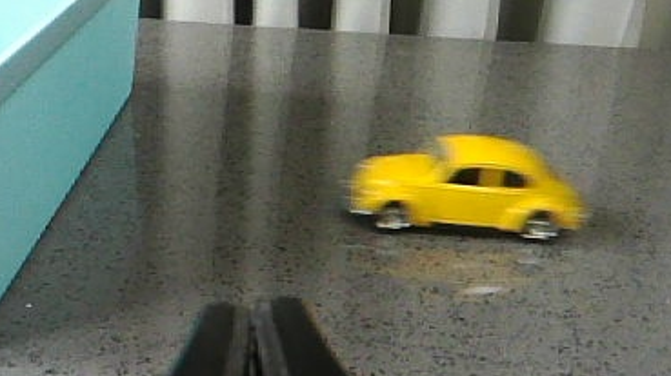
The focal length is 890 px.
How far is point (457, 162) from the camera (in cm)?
42.4
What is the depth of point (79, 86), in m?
0.434
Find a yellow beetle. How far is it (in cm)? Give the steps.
Pixel: (477, 180)
Edges: (354, 177), (575, 191)
Apparent size = sqrt((575 - 354)**2 + (191 - 177)**2) = 221 px
Real size ~ 10.6 cm
Depth = focal length * real size / apparent size = 890 * 10.6 / 221 = 42.7 cm
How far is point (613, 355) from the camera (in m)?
0.345
